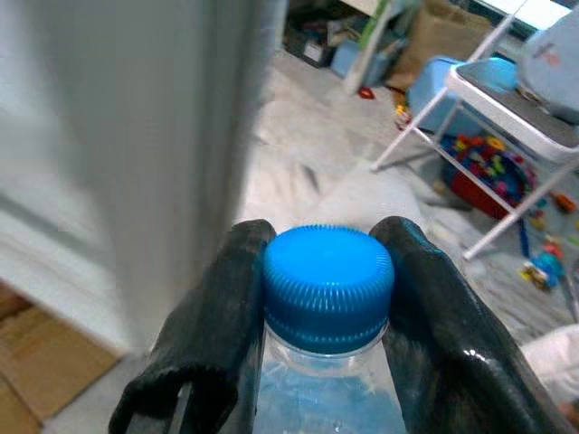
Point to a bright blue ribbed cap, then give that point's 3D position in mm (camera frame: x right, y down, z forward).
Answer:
(328, 283), at (7, 13, 69)

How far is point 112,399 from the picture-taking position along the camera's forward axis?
26.18 inches

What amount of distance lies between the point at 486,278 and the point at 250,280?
1162 millimetres

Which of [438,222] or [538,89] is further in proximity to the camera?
[438,222]

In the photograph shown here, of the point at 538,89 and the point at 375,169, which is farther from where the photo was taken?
the point at 375,169

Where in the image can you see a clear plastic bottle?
(327, 397)

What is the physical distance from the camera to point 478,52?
1.058 meters

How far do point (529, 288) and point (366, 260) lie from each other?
123.5cm

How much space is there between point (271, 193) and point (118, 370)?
572mm

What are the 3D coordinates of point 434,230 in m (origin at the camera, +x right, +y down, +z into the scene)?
(0.446, 0.056, 1.128)

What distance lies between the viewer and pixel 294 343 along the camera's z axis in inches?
2.86

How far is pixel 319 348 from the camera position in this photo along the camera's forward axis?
2.82 inches

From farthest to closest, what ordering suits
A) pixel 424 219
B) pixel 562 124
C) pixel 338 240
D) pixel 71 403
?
pixel 424 219, pixel 562 124, pixel 71 403, pixel 338 240

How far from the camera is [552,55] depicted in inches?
35.91

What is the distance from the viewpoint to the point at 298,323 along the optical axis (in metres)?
0.070

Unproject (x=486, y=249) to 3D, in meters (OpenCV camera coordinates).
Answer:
(0.609, 0.115, 1.133)

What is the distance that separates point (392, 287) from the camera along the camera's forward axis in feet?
0.246

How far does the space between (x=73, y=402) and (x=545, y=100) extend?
1229mm

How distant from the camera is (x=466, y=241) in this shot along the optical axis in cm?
113.5
